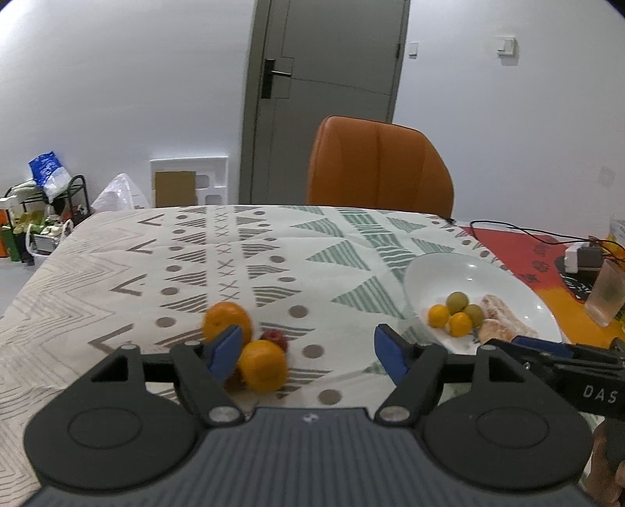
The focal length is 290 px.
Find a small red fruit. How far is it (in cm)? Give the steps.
Pixel: (281, 337)
Endpoints: (264, 331), (287, 344)
Size in the image = sqrt((287 - 264)^2 + (344 - 331)^2) = 26 px
True size ≈ 2.2 cm
Depth = focal length * true size / size in the image = 290 * 2.2 / 26 = 24.5 cm
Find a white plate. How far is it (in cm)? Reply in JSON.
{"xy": [434, 275], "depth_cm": 32.9}
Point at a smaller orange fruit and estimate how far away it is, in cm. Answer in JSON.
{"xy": [461, 324], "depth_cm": 25.9}
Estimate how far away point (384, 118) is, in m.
1.616
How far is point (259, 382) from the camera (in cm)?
19.0
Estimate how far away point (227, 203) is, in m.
1.668
